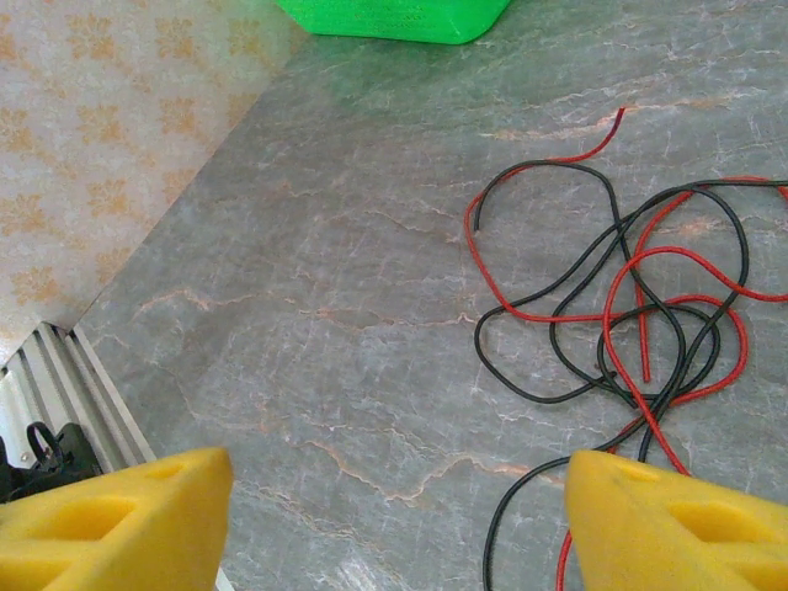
can u tell if the green basket seen at x=434, y=21 is left or right of gripper
[a] right [b] left
a
In the approach direction, what's the distance between the fingertips and the green basket seen at x=434, y=21?
[a] 25 cm [b] 43 cm
b
Is the green basket seen at x=434, y=21 higher or lower than the gripper's aim point in the wrist camera, and by what distance?
[a] down by 10 cm [b] up by 10 cm
b
